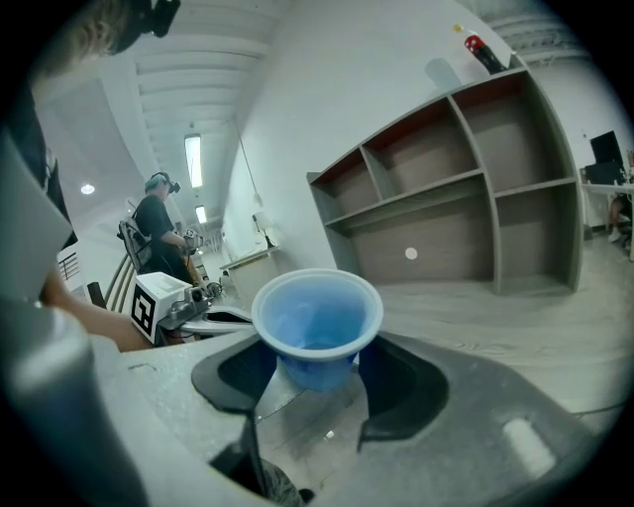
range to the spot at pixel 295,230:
118.1 centimetres.
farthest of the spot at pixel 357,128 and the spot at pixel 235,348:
The spot at pixel 357,128.
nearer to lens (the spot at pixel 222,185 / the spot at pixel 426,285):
The spot at pixel 426,285.
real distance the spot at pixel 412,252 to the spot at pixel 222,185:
352.8 centimetres.
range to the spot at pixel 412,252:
55.2 centimetres.
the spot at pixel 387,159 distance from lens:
49.7 centimetres.
